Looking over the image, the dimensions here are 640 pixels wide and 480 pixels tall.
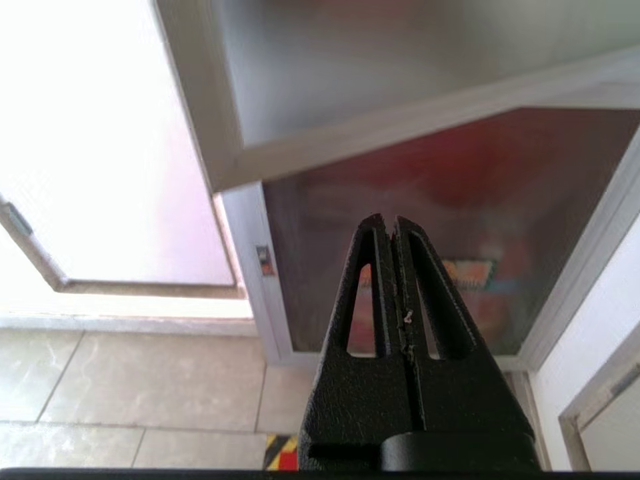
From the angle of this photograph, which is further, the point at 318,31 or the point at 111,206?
the point at 111,206

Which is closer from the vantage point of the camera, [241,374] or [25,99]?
[25,99]

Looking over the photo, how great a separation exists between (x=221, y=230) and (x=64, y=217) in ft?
1.282

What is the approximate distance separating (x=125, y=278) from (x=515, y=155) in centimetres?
109.9

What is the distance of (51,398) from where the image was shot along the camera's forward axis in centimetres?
127.0

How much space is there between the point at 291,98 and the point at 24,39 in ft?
2.452

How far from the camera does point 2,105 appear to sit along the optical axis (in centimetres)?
91.3

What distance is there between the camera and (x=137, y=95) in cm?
86.6

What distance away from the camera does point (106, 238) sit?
3.837 ft

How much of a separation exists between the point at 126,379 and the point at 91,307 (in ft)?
0.789

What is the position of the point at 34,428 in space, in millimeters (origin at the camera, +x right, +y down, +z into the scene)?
(-768, 509, 1218)

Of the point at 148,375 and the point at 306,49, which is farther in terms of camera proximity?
the point at 148,375

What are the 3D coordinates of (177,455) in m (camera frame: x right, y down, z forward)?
(-0.367, 0.557, 1.137)

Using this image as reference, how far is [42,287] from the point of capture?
129.1 centimetres

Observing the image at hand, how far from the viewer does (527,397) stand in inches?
42.69

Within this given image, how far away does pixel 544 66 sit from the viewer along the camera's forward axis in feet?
1.323

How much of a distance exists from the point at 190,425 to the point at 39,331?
24.53 inches

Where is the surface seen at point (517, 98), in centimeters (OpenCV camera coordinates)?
(19.9, -14.3, 41.9)

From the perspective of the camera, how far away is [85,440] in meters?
1.184

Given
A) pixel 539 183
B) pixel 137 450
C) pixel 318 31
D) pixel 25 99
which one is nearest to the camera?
pixel 318 31

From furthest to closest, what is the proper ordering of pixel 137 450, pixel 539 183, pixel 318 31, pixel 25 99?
pixel 137 450, pixel 25 99, pixel 539 183, pixel 318 31

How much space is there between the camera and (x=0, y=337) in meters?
1.422

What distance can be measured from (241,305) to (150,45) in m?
0.720
